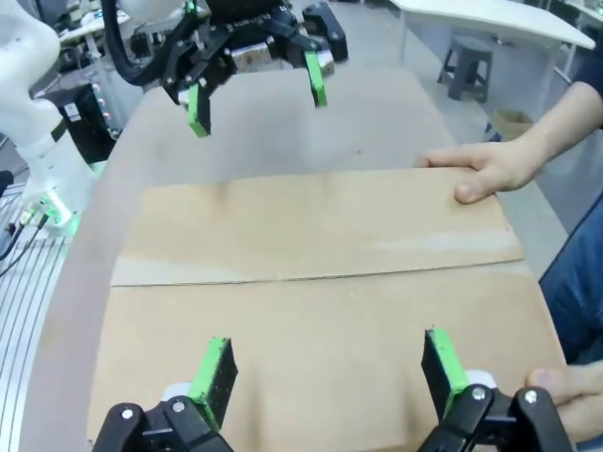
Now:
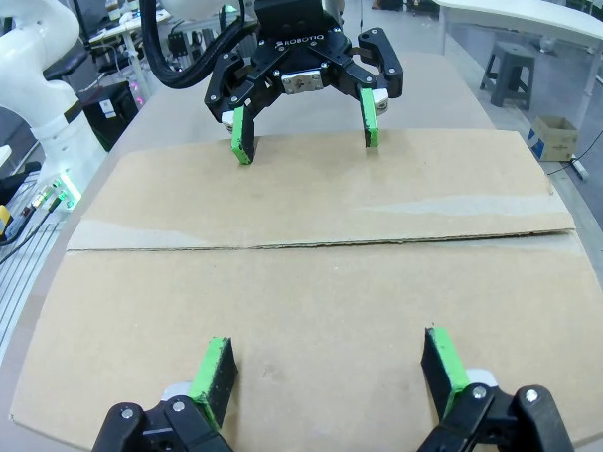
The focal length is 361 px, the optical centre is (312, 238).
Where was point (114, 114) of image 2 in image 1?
[79, 117]
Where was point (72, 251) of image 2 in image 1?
[117, 287]
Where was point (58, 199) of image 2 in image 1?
[45, 215]
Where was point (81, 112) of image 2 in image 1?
[66, 130]
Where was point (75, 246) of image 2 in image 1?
[119, 282]
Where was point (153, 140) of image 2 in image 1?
[143, 160]
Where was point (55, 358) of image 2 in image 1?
[124, 383]
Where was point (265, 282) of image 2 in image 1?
[296, 306]
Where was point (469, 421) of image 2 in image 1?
on the gripper
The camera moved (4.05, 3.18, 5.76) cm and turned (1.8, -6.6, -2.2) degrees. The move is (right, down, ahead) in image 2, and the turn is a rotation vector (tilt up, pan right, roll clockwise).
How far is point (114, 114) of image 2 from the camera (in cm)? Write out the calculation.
Same point in image 1: (79, 117)
Lens distortion: too large to triangulate
Estimated depth ~ 166.5 cm
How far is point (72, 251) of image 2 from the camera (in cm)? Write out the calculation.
Same point in image 1: (117, 287)
Lens distortion: too large to triangulate
Estimated depth ~ 21.3 cm
